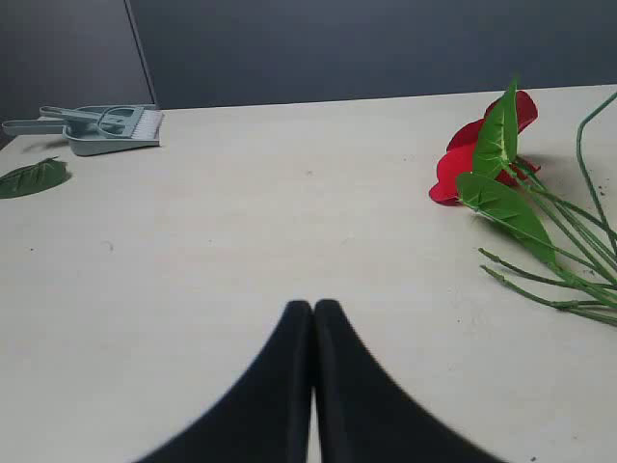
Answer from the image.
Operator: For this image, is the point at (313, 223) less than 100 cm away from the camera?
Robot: Yes
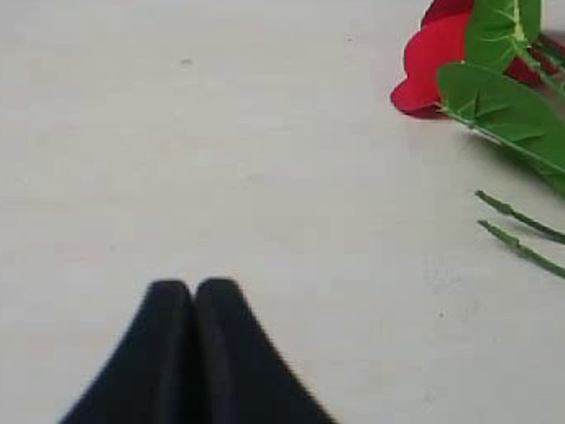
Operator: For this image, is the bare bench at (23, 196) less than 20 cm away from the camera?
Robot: No
